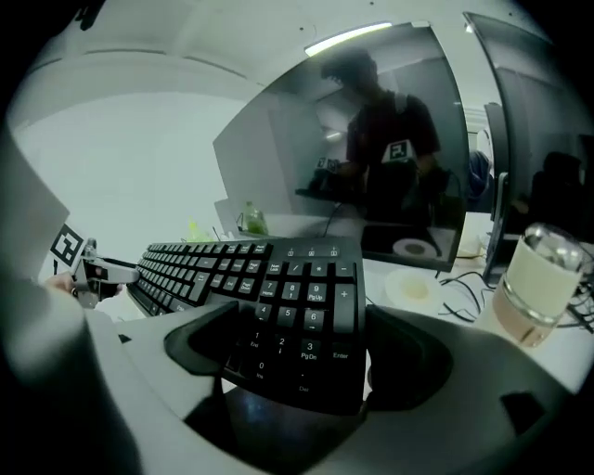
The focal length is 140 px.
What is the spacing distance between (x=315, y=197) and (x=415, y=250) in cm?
19.1

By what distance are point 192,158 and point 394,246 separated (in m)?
1.180

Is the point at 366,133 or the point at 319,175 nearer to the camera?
the point at 366,133

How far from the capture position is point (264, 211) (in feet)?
1.205

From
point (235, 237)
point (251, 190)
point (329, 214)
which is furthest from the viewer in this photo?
point (235, 237)

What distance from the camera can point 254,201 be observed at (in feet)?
1.246

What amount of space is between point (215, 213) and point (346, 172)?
936mm

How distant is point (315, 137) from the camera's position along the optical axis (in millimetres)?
200

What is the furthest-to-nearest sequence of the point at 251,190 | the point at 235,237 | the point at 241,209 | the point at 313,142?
the point at 235,237
the point at 241,209
the point at 251,190
the point at 313,142

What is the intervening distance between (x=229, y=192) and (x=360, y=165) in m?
0.428

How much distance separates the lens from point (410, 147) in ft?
0.423

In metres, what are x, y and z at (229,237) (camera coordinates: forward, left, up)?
(0.831, 0.434, -0.012)

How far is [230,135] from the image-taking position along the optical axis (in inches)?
12.76

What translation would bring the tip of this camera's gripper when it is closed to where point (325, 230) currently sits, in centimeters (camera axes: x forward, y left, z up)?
(16.5, -6.0, 6.4)

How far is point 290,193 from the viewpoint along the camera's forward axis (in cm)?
28.7

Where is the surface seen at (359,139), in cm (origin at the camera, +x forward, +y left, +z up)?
(16.4, -8.5, 13.5)

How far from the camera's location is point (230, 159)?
36.7 centimetres

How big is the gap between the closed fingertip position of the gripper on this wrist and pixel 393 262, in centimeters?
19.6

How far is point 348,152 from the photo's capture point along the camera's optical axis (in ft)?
0.596

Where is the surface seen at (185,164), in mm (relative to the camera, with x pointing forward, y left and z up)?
(736, 770, 486)

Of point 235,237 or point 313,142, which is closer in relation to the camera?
point 313,142

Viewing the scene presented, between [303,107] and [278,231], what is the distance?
0.281 metres

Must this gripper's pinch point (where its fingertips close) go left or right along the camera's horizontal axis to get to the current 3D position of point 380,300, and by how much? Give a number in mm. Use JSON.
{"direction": "right", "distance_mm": 163}

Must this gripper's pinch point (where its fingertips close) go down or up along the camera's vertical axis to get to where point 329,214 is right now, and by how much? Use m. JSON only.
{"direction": "up", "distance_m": 0.092}

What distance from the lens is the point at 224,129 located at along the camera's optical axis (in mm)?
332

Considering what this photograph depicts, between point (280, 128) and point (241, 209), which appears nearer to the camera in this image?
point (280, 128)
